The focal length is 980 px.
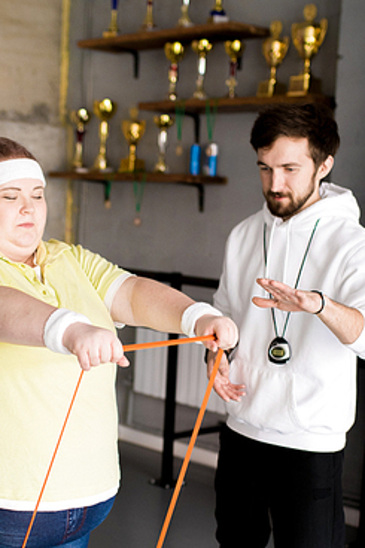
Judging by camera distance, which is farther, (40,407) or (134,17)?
(134,17)

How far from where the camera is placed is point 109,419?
2.11m

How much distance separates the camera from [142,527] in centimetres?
424

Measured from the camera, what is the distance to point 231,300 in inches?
109

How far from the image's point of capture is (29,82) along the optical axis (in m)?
6.12

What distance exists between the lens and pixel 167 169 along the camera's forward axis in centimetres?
569

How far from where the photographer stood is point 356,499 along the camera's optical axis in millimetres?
4539

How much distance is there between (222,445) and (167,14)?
11.6ft

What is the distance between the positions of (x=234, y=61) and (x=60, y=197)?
163cm

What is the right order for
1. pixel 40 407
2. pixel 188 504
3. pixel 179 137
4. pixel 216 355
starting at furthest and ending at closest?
pixel 179 137
pixel 188 504
pixel 216 355
pixel 40 407

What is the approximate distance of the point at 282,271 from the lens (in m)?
2.62

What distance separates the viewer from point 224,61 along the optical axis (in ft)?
17.6

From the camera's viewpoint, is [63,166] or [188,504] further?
[63,166]

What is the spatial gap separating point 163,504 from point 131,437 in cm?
130

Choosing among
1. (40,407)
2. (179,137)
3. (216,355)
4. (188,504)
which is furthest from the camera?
(179,137)

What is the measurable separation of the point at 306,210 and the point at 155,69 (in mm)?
3398

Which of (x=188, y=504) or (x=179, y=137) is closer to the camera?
(x=188, y=504)

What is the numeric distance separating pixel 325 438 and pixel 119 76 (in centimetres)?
394

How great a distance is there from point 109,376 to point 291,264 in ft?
2.29

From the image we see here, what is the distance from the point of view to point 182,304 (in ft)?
7.11

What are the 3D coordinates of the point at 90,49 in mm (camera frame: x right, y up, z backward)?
(-570, 1364, -6136)

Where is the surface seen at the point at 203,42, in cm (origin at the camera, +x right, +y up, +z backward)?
(10, 118, -520)

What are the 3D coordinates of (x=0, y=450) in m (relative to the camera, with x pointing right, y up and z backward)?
(-0.37, -0.36, -1.94)
